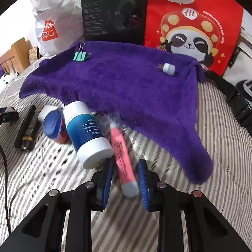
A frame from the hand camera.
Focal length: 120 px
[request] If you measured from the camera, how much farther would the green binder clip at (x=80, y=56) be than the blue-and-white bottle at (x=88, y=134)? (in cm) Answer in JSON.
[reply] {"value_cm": 14.9}
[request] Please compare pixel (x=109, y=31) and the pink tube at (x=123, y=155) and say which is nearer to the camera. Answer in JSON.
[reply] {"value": "pink tube at (x=123, y=155)"}
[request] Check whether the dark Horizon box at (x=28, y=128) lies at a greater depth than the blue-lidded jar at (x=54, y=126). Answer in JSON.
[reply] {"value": true}
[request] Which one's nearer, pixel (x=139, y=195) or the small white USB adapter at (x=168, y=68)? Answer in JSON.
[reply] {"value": "pixel (x=139, y=195)"}
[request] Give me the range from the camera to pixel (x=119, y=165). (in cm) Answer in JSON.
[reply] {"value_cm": 11.3}
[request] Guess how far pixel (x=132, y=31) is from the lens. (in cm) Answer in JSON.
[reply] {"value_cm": 25.5}
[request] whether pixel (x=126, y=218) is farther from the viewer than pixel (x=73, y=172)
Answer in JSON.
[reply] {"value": false}
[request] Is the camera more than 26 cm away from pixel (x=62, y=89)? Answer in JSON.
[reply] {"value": false}
